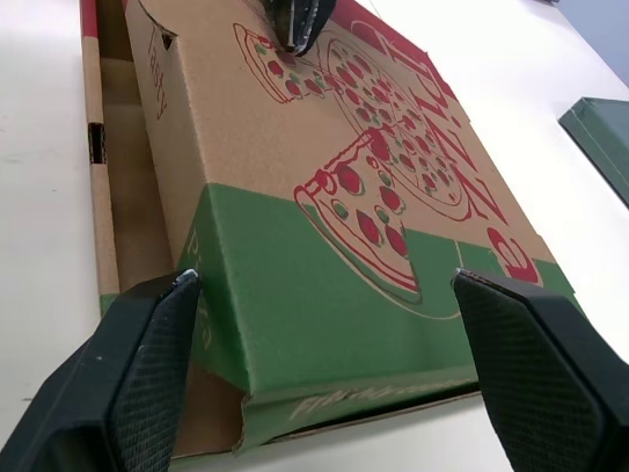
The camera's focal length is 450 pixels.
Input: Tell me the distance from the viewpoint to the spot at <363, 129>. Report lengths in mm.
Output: 179 millimeters
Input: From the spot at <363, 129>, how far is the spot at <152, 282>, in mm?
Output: 115 millimeters
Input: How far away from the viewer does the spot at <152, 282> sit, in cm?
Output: 9 centimeters
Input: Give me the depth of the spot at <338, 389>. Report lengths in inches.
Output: 4 inches
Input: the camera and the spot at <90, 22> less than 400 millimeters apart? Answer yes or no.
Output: yes
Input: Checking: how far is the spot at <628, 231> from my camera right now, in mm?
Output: 412 millimeters
